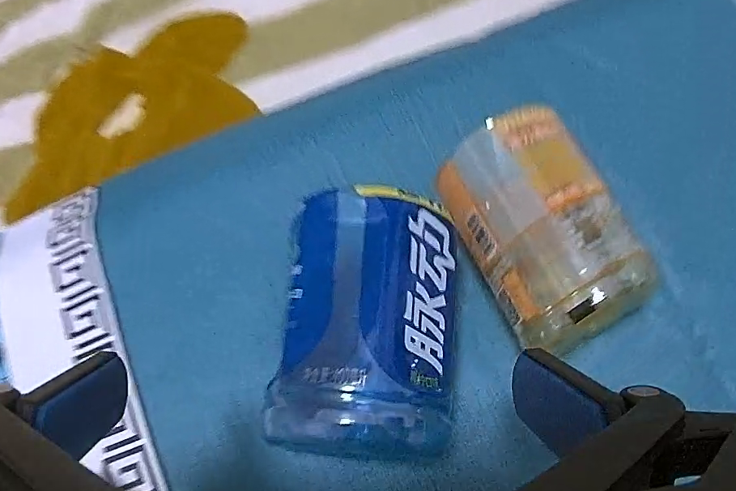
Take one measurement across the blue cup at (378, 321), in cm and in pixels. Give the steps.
Real span: about 5.7 cm
Edges: (286, 317), (455, 326)
Span in the image = sqrt((455 - 286)^2 + (326 - 317)^2) = 169 px
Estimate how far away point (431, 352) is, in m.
0.187
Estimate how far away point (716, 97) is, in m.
0.261
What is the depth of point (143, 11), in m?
0.603
